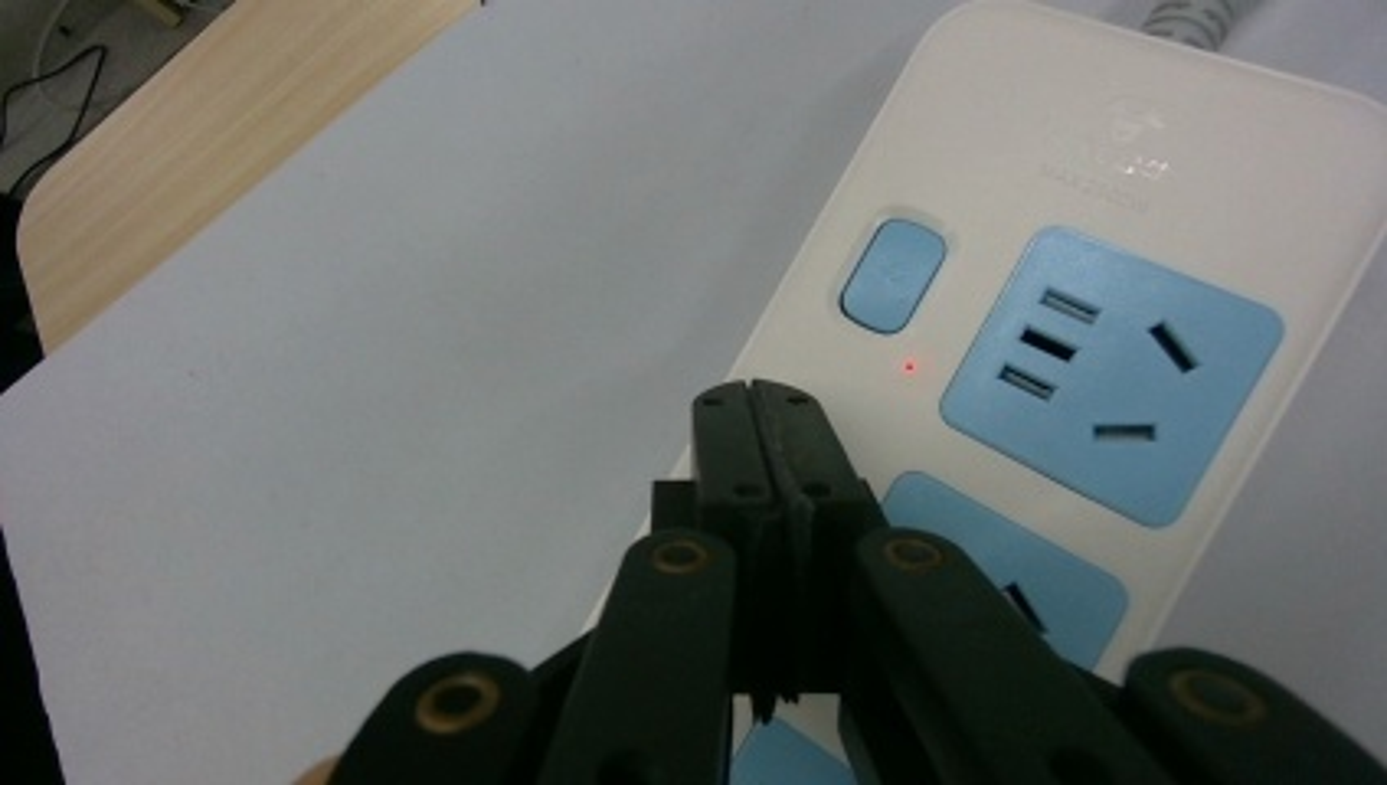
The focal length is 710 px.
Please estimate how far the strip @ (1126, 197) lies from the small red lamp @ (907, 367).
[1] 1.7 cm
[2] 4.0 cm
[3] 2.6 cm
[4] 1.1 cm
2

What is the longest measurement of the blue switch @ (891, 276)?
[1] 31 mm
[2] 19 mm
2

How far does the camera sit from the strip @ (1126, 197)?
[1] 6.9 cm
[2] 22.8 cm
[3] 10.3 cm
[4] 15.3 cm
3

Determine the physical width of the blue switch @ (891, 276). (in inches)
0.4 in

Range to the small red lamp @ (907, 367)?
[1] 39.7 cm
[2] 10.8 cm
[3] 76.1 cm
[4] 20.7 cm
2

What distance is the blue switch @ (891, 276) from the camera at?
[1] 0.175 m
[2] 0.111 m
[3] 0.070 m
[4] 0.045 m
2

